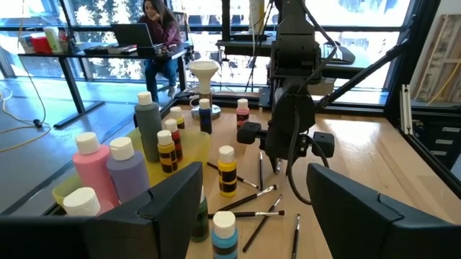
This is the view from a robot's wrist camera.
how much left or right till im lined up with the grey bottle at (146,108) 0.19 meters left
What advance is still needed to bring the fingertips level with the grey bottle at (146,108)? 0.38 meters
